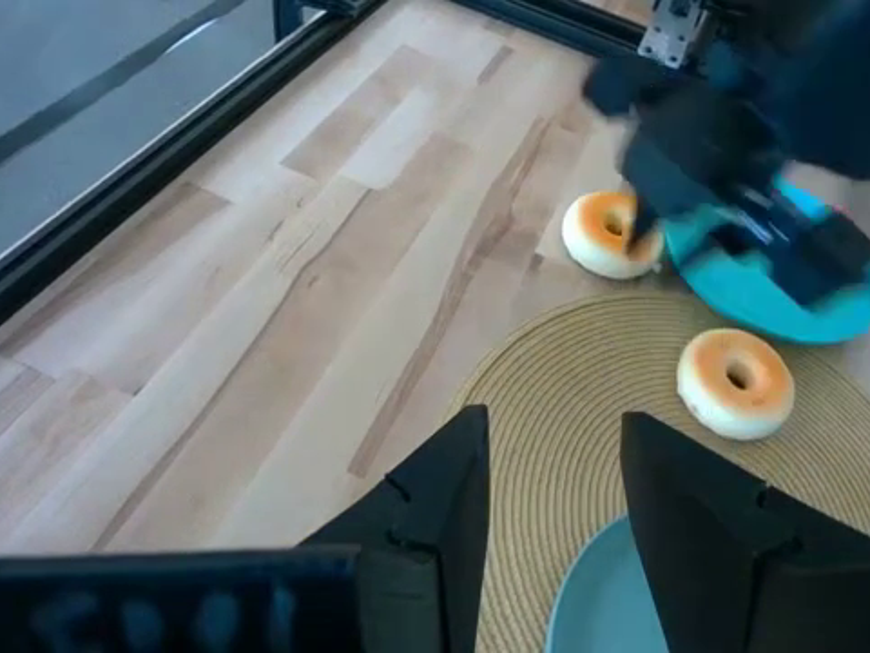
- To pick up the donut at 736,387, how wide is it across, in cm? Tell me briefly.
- Something like 8.0 cm.
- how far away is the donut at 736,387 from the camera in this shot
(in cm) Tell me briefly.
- Close to 42.1 cm.
